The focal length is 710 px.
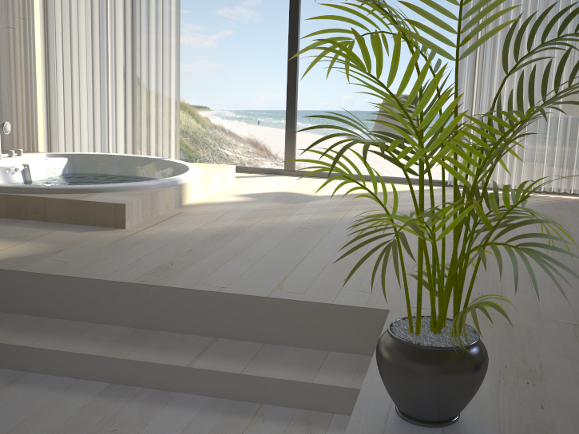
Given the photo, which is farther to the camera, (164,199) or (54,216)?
(164,199)

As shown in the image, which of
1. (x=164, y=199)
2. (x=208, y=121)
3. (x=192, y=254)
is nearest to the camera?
(x=192, y=254)

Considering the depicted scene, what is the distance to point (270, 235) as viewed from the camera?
136 inches

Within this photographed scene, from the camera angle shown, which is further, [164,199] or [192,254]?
[164,199]

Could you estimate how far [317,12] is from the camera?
594 inches

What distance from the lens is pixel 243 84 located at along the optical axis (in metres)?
15.3

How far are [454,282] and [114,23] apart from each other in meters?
4.63

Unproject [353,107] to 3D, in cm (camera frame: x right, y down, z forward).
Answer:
(140, -241, 1544)

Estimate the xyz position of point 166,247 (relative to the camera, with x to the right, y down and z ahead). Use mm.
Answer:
(-542, 135, 3158)

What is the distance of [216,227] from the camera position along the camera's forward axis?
3.59m

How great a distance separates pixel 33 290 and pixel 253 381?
3.29 feet

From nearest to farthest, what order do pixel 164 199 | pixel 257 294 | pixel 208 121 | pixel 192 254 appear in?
pixel 257 294 → pixel 192 254 → pixel 164 199 → pixel 208 121

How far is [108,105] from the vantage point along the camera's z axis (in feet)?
18.7

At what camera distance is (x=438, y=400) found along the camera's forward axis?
1.53m

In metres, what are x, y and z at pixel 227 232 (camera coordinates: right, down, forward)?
(-0.30, 0.08, 3.49)

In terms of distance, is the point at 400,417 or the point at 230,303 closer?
the point at 400,417

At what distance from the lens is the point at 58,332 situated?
8.51 feet

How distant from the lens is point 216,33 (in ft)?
49.0

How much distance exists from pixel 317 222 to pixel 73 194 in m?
1.27

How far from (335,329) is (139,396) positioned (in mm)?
683

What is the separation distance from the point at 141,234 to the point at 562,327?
6.47ft

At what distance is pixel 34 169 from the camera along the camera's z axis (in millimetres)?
4779

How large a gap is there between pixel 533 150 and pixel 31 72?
390cm
